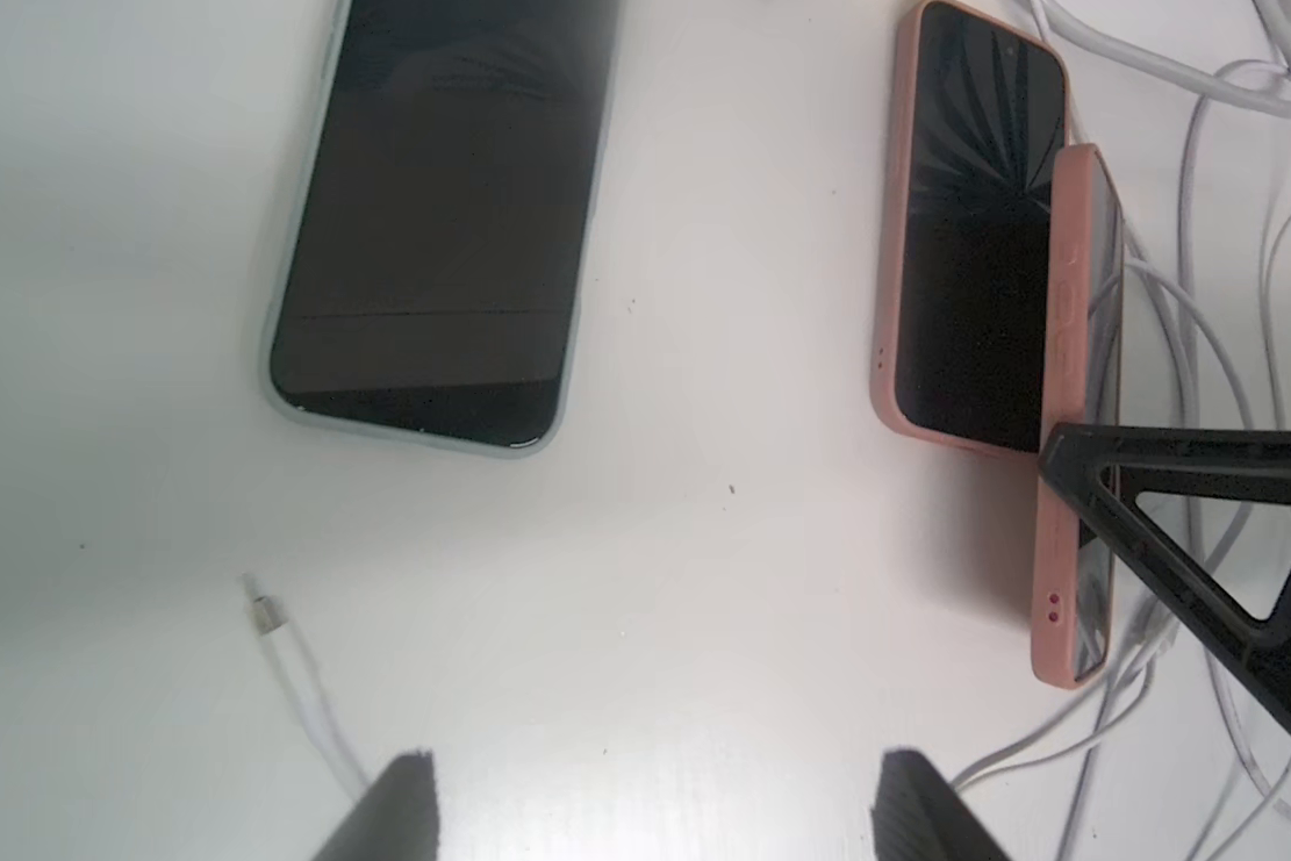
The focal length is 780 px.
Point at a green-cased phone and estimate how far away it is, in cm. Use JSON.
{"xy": [446, 156], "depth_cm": 20.1}
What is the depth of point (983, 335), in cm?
26.1
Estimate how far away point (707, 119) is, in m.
0.246
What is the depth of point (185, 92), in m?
0.189
